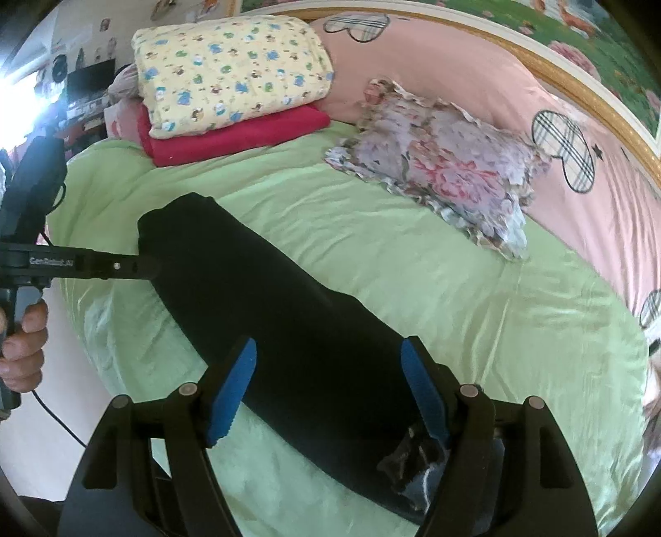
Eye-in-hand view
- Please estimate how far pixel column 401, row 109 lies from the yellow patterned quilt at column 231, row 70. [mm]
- around 392 mm
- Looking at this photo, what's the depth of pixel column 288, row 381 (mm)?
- around 191 mm
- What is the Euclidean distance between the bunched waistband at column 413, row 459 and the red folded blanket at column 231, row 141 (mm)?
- around 597 mm
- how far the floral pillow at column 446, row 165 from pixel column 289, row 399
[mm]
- around 463 mm
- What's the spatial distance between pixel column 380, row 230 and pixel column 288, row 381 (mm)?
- around 272 mm
